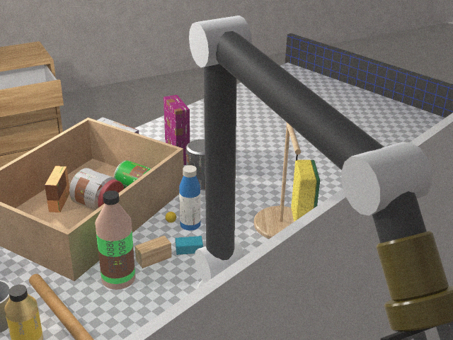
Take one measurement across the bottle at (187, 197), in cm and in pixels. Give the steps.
Physical span ≈ 4.4 cm
Edge pixels: (180, 197), (199, 197)
Apparent span = 199 − 180 = 19 px
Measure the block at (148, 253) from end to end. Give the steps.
Physical span ≈ 7.7 cm
Edge pixels: (136, 258), (170, 245)
Apparent span = √((170 − 136)² + (258 − 245)²) = 36 px
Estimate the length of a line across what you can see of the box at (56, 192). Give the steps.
Physical span ≈ 10.9 cm
Edge pixels: (56, 166), (56, 212)
Apparent span = 212 − 166 = 46 px
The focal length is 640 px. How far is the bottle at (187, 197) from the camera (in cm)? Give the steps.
Distance = focal length × physical span ÷ apparent span = 640 × 4.4 ÷ 19 = 148.2 cm
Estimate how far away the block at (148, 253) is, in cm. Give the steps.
Distance = focal length × physical span ÷ apparent span = 640 × 7.7 ÷ 36 = 136.9 cm
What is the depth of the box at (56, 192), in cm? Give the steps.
Distance = focal length × physical span ÷ apparent span = 640 × 10.9 ÷ 46 = 151.7 cm
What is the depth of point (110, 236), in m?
1.211
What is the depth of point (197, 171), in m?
1.563
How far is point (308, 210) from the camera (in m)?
1.181
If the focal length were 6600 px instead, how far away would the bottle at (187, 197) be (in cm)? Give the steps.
Distance = focal length × physical span ÷ apparent span = 6600 × 4.4 ÷ 19 = 1528.4 cm
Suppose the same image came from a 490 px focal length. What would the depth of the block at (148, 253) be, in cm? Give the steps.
Distance = focal length × physical span ÷ apparent span = 490 × 7.7 ÷ 36 = 104.8 cm
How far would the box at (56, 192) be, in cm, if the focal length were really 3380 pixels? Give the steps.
Distance = focal length × physical span ÷ apparent span = 3380 × 10.9 ÷ 46 = 800.9 cm
